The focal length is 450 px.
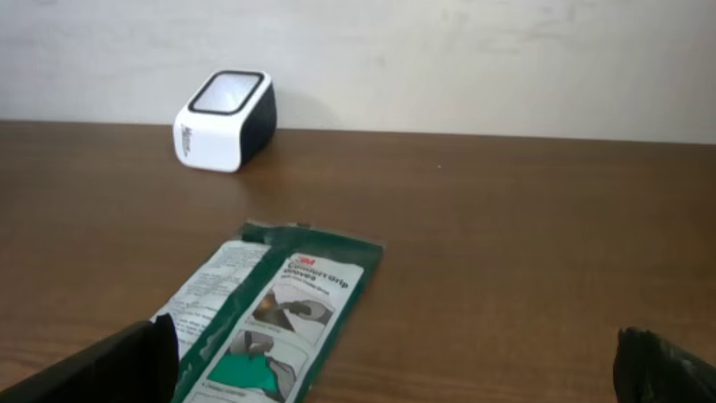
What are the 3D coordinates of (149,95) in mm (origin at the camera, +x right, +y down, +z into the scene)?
(-303, -156, 669)

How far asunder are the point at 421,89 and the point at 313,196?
22.3 centimetres

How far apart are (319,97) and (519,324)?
419mm

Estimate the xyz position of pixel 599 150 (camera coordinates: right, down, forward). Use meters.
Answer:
(0.310, -0.065, 0.556)

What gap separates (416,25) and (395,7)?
0.034 m

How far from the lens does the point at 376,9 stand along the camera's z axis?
0.552 m

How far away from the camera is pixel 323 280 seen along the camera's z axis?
35.3 cm

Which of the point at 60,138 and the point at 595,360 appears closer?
the point at 595,360

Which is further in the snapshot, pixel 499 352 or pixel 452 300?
pixel 452 300

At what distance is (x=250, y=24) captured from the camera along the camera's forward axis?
1.932 feet

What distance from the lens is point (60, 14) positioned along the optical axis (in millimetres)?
627

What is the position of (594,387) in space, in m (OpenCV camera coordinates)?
(0.147, 0.116, 0.275)

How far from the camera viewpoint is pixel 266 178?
1.732ft

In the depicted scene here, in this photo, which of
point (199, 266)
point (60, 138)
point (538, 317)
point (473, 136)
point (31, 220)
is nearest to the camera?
point (538, 317)

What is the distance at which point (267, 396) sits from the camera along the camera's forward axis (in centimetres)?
26.6

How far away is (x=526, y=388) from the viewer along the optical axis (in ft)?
0.908

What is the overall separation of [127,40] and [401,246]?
49.7cm

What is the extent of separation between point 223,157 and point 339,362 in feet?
1.035

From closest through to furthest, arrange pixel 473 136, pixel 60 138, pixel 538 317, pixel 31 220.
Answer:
pixel 538 317 → pixel 31 220 → pixel 473 136 → pixel 60 138

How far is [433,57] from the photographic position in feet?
1.870

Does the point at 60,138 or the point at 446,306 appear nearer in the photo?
the point at 446,306

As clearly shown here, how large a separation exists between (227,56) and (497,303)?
483 mm

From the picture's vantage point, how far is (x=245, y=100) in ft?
1.772
